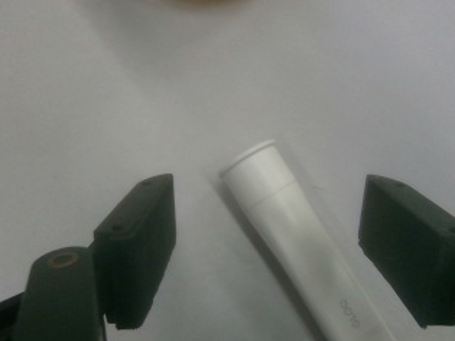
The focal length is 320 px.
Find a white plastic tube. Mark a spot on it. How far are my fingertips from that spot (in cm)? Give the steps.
Where the fingertips would meet: pixel (264, 191), depth ≈ 11.2 cm
White plastic tube: pixel (257, 177), depth ≈ 11.7 cm
Forward = object depth − fingertip depth = 11.7 − 11.2 = 0.5 cm
Right of the fingertips ≈ -0.2 cm
Down from the fingertips ≈ -0.5 cm
Straight-line distance = √(forward² + right² + down²) = √(0.5² + (-0.2)² + (-0.5)²) = 0.7 cm
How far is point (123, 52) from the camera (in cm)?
15.3
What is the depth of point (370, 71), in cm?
15.6
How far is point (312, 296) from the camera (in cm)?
11.2
